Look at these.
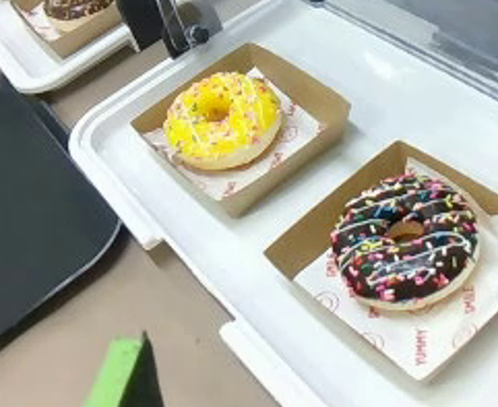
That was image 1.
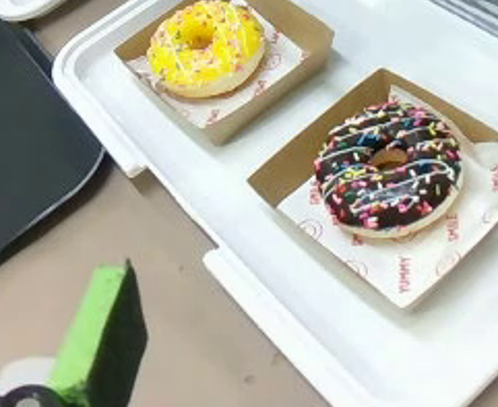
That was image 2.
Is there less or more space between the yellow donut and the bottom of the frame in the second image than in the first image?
more
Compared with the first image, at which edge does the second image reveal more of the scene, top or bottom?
bottom
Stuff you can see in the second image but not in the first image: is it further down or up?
down
